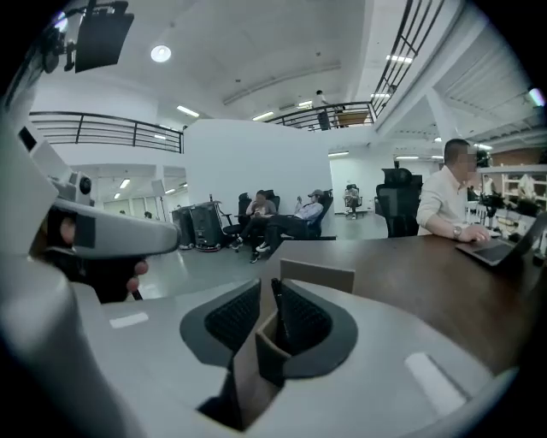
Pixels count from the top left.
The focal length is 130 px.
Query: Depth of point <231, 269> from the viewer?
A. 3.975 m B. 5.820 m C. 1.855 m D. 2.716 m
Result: C. 1.855 m
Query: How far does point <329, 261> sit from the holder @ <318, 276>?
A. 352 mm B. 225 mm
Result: A. 352 mm
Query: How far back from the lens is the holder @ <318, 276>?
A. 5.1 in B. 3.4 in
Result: A. 5.1 in
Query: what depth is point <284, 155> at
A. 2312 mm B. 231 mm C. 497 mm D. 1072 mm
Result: A. 2312 mm
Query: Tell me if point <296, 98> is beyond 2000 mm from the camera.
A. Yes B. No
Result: A. Yes
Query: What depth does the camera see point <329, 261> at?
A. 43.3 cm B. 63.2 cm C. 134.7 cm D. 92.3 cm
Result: A. 43.3 cm
